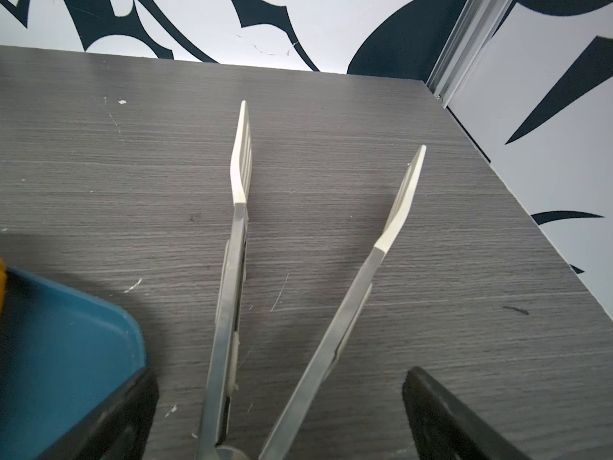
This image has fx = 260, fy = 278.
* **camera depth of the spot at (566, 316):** 20.2 centimetres.
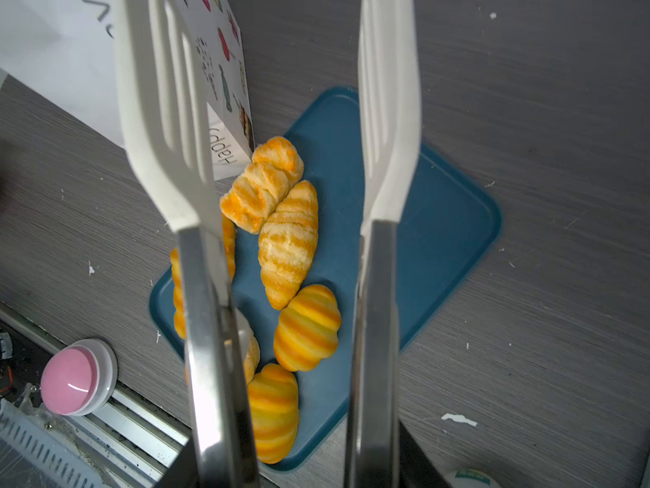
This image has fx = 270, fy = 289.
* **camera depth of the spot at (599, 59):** 35.4 centimetres.
